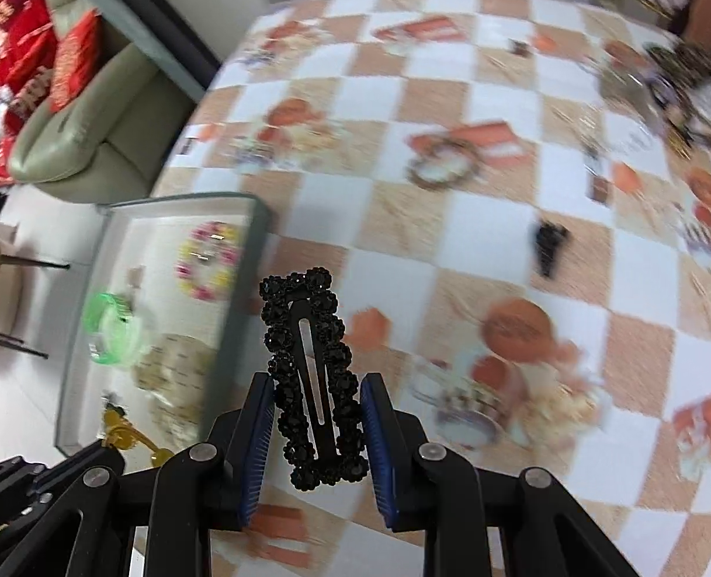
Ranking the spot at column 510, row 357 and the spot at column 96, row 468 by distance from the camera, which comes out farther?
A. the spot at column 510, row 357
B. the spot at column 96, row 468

A.

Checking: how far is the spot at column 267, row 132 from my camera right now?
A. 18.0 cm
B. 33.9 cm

B.

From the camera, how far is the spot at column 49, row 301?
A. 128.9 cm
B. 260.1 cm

A.

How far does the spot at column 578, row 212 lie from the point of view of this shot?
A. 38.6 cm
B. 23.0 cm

B.

